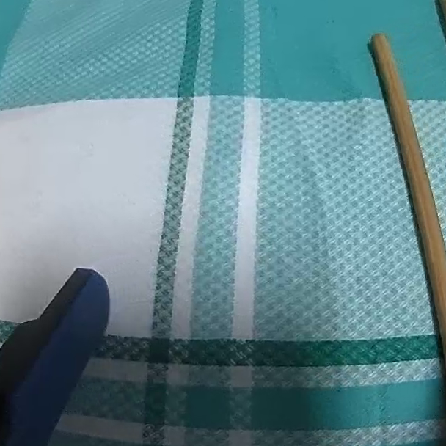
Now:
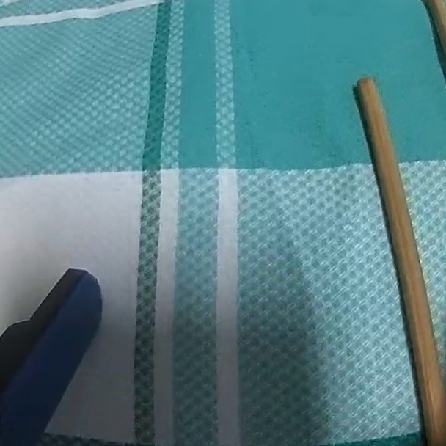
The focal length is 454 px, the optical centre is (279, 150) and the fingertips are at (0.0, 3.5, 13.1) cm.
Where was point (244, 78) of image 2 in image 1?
[269, 29]
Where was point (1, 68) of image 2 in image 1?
[49, 19]
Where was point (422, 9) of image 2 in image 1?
out of view
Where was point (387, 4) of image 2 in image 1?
out of view
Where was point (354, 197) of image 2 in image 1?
[364, 124]
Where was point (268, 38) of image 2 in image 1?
[291, 0]
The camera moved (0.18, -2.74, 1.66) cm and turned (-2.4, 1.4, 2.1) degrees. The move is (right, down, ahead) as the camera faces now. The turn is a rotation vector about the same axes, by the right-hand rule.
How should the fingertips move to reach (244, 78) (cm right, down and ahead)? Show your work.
In image 1: (269, 29)
Lens distortion: small
Corrected for the turn = (269, 29) rotated by (2.4, -1.4, -2.1) degrees = (253, 9)
Shift in y = 9 - 78 = -69 px
Pixels from centre = 9 - 150 = -141 px
Depth = (focal length * move down - pixels from centre * move ahead) / shift = (454 * (-2.74) - (-141) * 1.66) / (-69) = (-1243.96 - (-234.06)) / (-69) = -1009.9 / (-69) = 14.6 cm
Right of the camera = (x - centre x) * depth / focal length = (244 - 279) * 14.6 / 454 = -1.1 cm
Down from the camera = (y - centre y) * depth / focal length = (78 - 150) * 14.6 / 454 = -2.3 cm
Offset = (right, down, depth) - fingertips = (-1.1, -2.3, 14.6) - (0.0, 3.5, 13.1) = (-1.1, -5.8, 1.5) cm
Is that point where the fingertips would close? no
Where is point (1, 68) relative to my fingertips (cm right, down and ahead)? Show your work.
In image 1: (49, 19)
Lens distortion: too large to triangulate
Depth ≈ 14.4 cm
Right of the camera ≈ -10.3 cm
Down from the camera ≈ -3.0 cm
Offset = (right, down, depth) - fingertips = (-10.3, -3.0, 14.4) - (0.0, 3.5, 13.1) = (-10.3, -6.5, 1.3) cm
Is that point where the fingertips would close? no
